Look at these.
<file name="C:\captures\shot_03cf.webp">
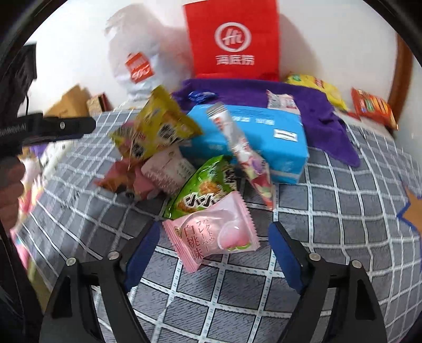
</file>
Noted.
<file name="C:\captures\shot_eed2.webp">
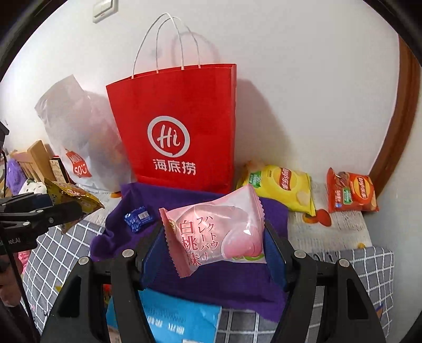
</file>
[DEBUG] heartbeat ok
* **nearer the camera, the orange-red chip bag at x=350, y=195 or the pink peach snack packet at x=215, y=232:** the pink peach snack packet
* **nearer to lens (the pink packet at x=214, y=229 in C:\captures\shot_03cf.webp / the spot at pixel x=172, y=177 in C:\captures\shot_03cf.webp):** the pink packet at x=214, y=229 in C:\captures\shot_03cf.webp
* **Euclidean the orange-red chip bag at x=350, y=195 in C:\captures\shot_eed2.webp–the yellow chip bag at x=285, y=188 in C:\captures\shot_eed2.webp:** 19.6 centimeters
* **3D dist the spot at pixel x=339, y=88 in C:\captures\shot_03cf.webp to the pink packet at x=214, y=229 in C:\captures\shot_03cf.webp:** 58.0 centimeters
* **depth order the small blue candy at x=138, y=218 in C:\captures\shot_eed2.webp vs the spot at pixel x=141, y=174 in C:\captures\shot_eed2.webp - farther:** the spot at pixel x=141, y=174 in C:\captures\shot_eed2.webp
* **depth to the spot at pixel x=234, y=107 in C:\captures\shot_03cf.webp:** 20.4 centimeters
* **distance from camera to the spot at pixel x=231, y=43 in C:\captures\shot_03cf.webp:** 29.1 centimeters
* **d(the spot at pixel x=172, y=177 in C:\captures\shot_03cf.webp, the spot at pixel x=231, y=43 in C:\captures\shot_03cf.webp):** 36.3 centimeters
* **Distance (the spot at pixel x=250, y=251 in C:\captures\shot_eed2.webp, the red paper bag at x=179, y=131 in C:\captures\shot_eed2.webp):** 22.7 centimeters
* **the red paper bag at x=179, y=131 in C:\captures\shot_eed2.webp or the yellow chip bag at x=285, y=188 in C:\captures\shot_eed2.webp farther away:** the yellow chip bag
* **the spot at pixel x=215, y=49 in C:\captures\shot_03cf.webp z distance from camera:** 31.5 centimeters
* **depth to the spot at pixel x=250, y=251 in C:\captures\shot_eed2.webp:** 8.9 centimeters
